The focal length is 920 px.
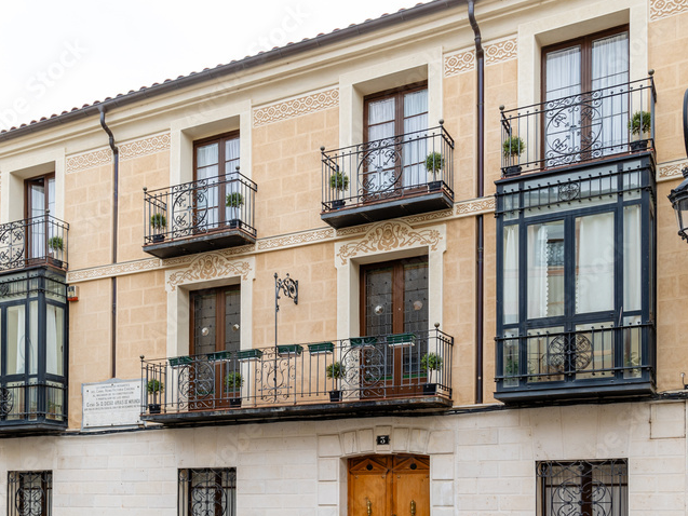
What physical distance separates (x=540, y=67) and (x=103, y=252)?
8.38 metres

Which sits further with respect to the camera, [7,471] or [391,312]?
[7,471]

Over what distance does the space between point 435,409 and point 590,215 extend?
11.4ft

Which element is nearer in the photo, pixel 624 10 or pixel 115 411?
pixel 624 10

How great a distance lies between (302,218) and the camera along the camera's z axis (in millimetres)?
14596

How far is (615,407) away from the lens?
465 inches

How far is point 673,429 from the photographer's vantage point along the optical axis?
1140 centimetres

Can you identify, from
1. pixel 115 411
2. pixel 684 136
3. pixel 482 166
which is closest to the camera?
pixel 684 136

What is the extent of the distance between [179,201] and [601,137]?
23.3 feet

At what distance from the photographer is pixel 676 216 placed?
11672mm

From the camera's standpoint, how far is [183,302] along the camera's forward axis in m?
15.8

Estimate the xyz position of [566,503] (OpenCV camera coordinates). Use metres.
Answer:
(2.93, 3.24, 12.13)

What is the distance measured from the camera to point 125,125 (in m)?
16.7

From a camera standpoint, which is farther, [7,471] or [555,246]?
[7,471]

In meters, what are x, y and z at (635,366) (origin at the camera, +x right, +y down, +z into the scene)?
(3.54, 1.32, 11.27)

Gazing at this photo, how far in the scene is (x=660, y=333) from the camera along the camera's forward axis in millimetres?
11591

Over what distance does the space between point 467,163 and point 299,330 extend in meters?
3.67

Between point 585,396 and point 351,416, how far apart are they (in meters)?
3.59

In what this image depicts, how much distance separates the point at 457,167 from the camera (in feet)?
44.2

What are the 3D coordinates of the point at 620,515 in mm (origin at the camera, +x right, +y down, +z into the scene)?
(3524, 3287, 11757)

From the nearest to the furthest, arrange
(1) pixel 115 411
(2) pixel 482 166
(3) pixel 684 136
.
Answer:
(3) pixel 684 136 < (2) pixel 482 166 < (1) pixel 115 411

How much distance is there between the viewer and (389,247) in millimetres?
13765

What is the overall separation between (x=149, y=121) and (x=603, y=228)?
27.9ft
